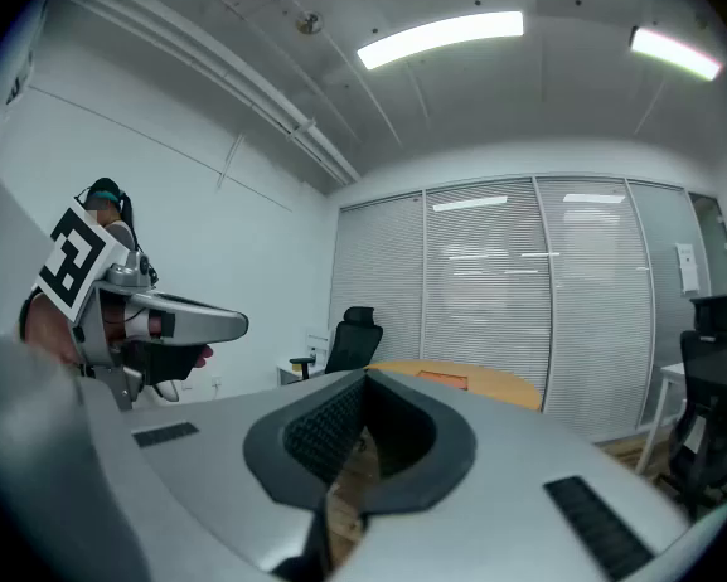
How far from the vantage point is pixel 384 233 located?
1.997 meters

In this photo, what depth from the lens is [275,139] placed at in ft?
5.601

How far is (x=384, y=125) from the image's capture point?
215.8cm

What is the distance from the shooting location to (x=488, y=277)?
1437mm

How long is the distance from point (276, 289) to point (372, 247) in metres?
1.118

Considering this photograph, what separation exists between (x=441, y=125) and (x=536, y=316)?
239.9cm

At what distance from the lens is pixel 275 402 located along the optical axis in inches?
2.81

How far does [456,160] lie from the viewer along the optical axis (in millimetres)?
1672

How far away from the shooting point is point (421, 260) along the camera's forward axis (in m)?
1.763

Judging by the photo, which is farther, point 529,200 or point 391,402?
point 529,200

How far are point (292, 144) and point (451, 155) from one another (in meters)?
1.915

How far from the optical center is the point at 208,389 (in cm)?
129.2

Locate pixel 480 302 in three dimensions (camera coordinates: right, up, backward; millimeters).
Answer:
(988, -111, -1449)

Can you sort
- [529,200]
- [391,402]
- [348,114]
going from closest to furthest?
[391,402], [529,200], [348,114]

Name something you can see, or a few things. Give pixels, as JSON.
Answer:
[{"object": "box", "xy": [447, 379]}]

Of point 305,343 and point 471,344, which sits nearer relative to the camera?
point 471,344

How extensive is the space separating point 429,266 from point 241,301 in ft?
5.809

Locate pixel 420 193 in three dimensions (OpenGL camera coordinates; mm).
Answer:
(605, 1048, -1840)
